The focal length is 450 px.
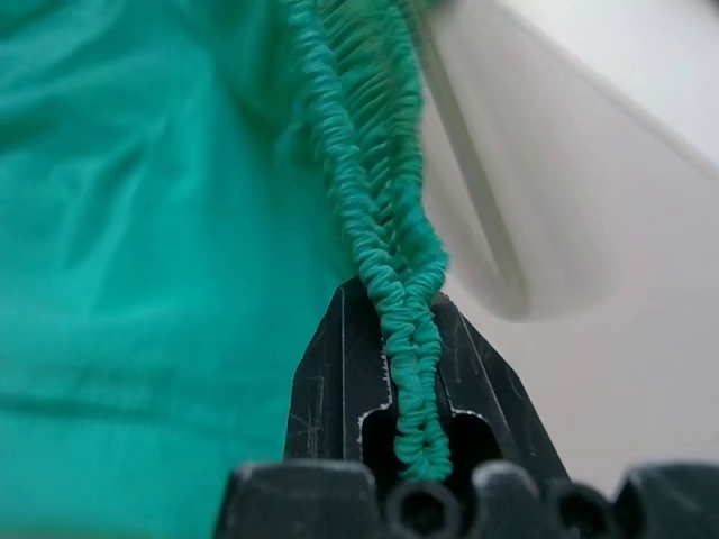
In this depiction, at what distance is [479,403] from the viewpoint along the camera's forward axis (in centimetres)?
6.0

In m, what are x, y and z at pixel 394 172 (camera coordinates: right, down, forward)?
(0.007, -0.016, 0.076)

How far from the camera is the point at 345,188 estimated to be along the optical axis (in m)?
0.08

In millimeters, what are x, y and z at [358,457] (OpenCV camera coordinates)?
(0, 24, 54)

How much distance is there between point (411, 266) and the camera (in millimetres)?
73

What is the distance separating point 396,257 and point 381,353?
17 mm

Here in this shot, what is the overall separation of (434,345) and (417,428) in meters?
0.01

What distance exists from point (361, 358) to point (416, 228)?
0.077 ft

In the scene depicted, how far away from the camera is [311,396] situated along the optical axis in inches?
2.42

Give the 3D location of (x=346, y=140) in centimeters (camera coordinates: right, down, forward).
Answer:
(-0.1, -2.2, 7.7)

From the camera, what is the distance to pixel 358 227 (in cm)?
7.4

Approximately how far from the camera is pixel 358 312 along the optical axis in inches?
2.80

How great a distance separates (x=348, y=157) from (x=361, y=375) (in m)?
0.04

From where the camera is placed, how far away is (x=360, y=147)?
0.08 m

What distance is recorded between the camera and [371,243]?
73 millimetres

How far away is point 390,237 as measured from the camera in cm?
7.4

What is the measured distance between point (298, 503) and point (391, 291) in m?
0.03
